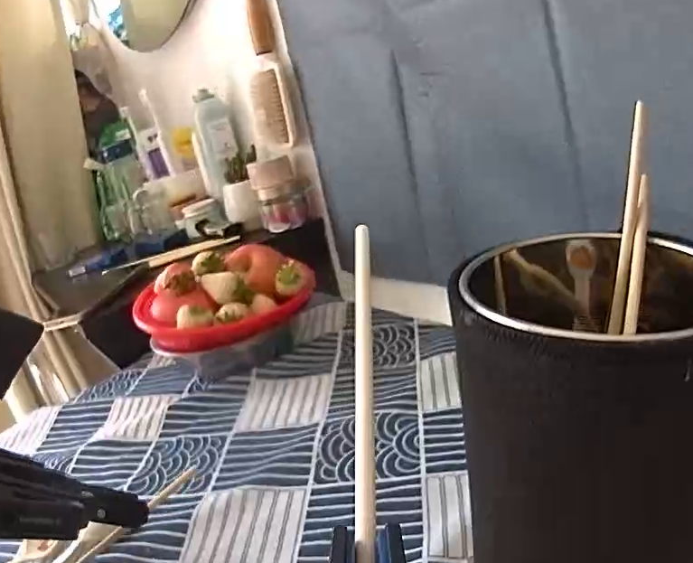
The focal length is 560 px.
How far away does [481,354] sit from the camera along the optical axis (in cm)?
16.0

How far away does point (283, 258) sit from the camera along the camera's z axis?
1.797 ft

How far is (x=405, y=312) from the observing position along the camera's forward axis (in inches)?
22.69

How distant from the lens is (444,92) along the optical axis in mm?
515

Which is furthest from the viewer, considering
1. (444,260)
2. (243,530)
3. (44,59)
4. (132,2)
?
(44,59)

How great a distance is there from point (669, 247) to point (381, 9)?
0.45 meters

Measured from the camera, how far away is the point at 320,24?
0.61m

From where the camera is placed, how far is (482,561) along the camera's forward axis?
20.3cm

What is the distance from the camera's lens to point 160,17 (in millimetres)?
881

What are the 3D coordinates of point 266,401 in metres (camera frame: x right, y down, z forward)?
(-0.068, 0.100, 0.456)

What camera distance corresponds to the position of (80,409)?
0.51 meters

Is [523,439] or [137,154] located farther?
[137,154]

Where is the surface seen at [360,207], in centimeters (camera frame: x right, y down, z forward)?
(1.6, -9.2, 68.6)

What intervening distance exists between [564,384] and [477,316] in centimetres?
3.2

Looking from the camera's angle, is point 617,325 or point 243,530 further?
point 243,530

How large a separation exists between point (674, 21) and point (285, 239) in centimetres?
53.8

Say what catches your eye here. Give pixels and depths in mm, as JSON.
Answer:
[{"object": "holder", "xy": [598, 483], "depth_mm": 141}]

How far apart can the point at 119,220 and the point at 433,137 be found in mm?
751
